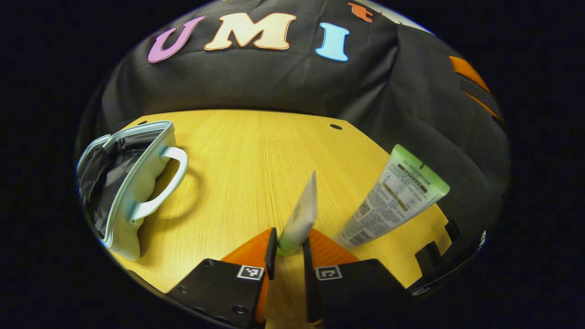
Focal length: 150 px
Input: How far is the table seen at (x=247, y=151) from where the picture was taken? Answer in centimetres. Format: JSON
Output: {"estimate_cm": 29.9}
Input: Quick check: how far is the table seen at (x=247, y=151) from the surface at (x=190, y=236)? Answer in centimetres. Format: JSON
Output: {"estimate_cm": 22.0}
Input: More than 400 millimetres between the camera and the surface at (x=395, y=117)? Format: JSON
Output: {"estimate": true}
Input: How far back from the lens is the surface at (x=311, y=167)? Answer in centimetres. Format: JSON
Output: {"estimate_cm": 29.0}
